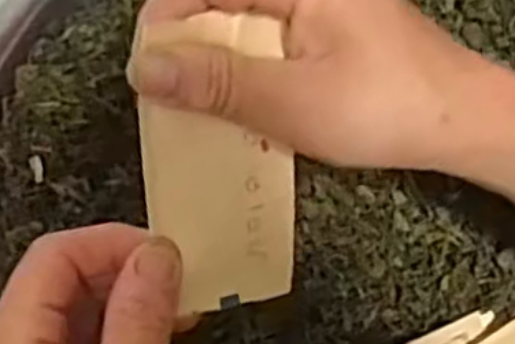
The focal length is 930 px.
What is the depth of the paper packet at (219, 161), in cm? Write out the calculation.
Edges: (204, 13), (231, 306)
Physical size ≈ 10.3 cm
Size in the image = √((231 - 204)² + (306 - 13)²) = 294 px
Distance = focal length × physical size / size in the image = 930 × 10.3 / 294 = 32.6 cm
